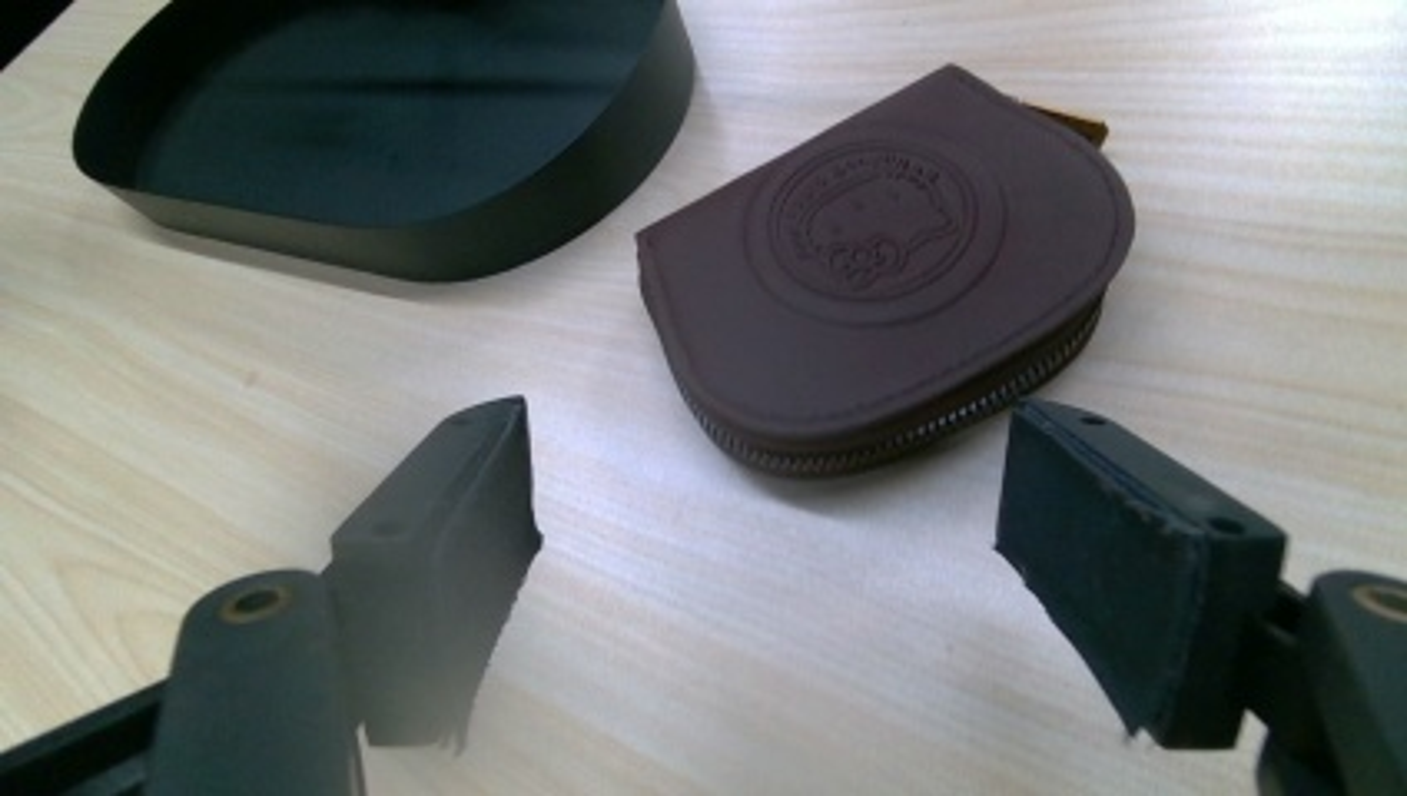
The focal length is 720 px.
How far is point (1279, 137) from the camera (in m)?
0.179
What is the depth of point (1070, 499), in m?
0.084
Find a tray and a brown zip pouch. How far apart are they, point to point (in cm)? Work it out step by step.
Tray: pixel (403, 140), depth ≈ 28.6 cm
Brown zip pouch: pixel (871, 286), depth ≈ 16.1 cm
Offset in the image plane ≈ 17.5 cm
Depth offset = 28.6 - 16.1 = 12.5 cm
Total distance = sqrt(offset in the image plane^2 + depth offset^2) = sqrt(17.5^2 + 12.5^2) = 21.5 cm
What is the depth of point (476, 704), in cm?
17.1
